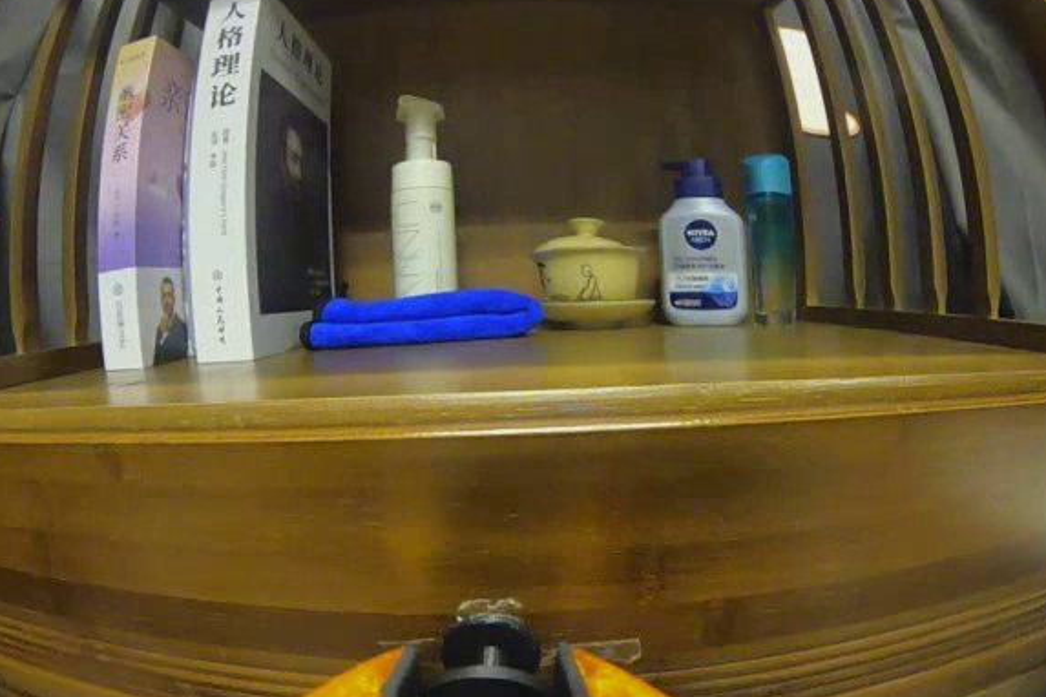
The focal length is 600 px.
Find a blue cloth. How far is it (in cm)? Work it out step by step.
Pixel: (453, 316)
Edges: (308, 325), (541, 311)
Span in the image = sqrt((541 - 308)^2 + (325 - 311)^2) = 233 px
True span: about 13.6 cm
Distance = focal length * true span / span in the image = 600 * 13.6 / 233 = 35.0 cm
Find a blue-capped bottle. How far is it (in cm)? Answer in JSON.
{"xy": [760, 170], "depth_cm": 35.6}
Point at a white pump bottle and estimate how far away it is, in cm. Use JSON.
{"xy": [420, 174], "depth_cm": 37.0}
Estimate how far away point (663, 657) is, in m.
0.16
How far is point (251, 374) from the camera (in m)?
0.22
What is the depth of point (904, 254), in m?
0.31
